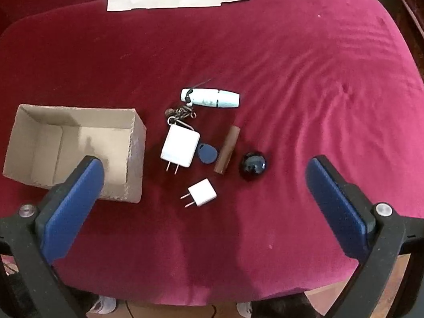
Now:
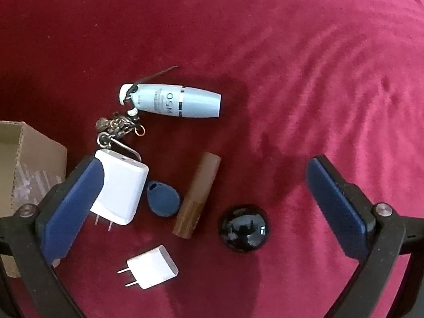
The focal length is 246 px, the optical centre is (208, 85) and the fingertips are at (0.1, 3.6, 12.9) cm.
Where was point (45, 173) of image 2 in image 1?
[139, 140]
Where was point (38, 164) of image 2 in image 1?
[137, 135]
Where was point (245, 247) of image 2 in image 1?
[254, 173]
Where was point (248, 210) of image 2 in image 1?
[255, 154]
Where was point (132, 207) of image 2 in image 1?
[190, 157]
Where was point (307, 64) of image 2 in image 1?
[290, 75]
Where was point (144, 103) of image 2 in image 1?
[196, 100]
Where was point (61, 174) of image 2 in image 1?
[144, 143]
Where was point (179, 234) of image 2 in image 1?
[218, 171]
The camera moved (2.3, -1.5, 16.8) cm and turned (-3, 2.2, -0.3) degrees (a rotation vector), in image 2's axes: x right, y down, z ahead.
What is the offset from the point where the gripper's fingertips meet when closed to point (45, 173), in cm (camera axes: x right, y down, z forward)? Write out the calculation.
Same point in image 1: (139, 140)
Lens distortion: too large to triangulate
Estimated depth ≈ 15.5 cm
Right of the camera ≈ -12.9 cm
Down from the camera ≈ 7.0 cm
Offset = (right, down, depth) − fingertips = (-12.9, 7.0, 15.5) − (0.1, 3.6, 12.9) = (-13.0, 3.4, 2.6) cm
Would closing now pinch that exact spot? no
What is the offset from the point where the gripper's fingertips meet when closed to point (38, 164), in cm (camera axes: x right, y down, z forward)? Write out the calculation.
Same point in image 1: (137, 135)
Lens distortion: too large to triangulate
Estimated depth ≈ 14.7 cm
Right of the camera ≈ -12.9 cm
Down from the camera ≈ 6.0 cm
Offset = (right, down, depth) − fingertips = (-12.9, 6.0, 14.7) − (0.1, 3.6, 12.9) = (-13.0, 2.4, 1.8) cm
Would closing now pinch that exact spot? no
